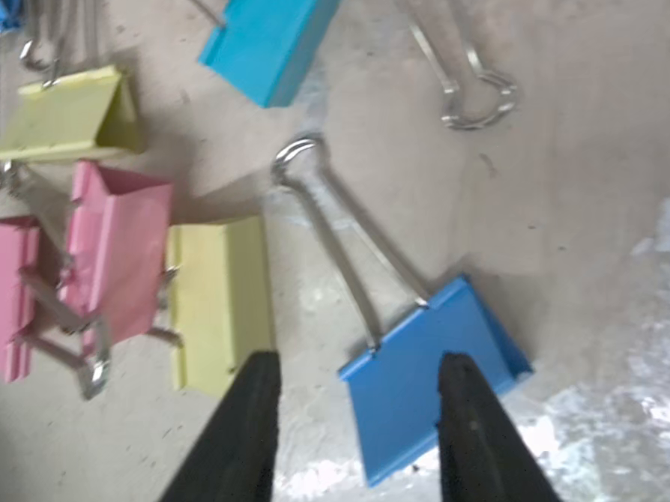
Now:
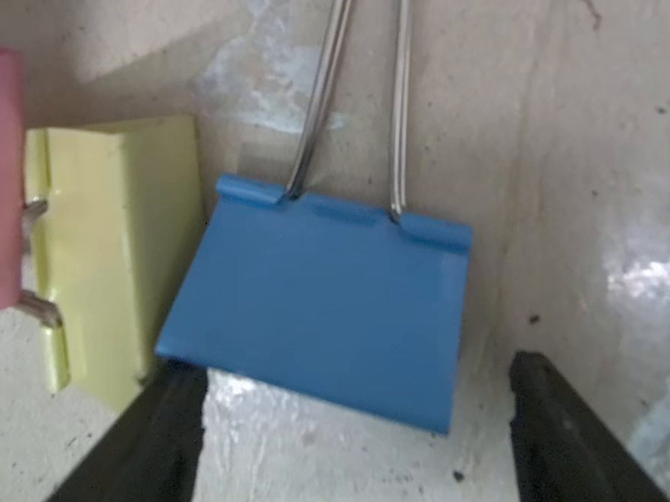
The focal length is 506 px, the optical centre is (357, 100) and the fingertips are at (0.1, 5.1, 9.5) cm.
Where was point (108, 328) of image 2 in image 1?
[208, 343]
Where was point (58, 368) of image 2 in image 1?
[179, 372]
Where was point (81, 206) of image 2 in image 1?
[198, 268]
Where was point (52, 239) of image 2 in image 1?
[179, 289]
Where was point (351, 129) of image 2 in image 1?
[352, 230]
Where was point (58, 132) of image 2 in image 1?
[186, 227]
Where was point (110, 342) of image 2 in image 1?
[209, 352]
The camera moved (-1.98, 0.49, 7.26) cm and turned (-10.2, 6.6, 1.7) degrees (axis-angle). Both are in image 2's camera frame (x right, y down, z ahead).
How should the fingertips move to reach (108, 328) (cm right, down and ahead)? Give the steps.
In image 1: (208, 343)
Lens distortion: small, but non-square pixels can throw off triangulation
Depth by eye ~ 9.6 cm
Right of the camera ~ -4.8 cm
Down from the camera ~ 4.1 cm
Offset = (right, down, depth) - fingertips = (-4.8, 4.1, 9.6) - (0.1, 5.1, 9.5) = (-4.9, -1.0, 0.1) cm
Between the fingers? maybe
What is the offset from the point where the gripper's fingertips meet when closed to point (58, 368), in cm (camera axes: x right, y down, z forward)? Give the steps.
In image 1: (179, 372)
Lens distortion: small, but non-square pixels can throw off triangulation
Depth by eye ~ 10.5 cm
Right of the camera ~ -6.2 cm
Down from the camera ~ 5.2 cm
Offset = (right, down, depth) - fingertips = (-6.2, 5.2, 10.5) - (0.1, 5.1, 9.5) = (-6.3, 0.1, 1.0) cm
Between the fingers? no
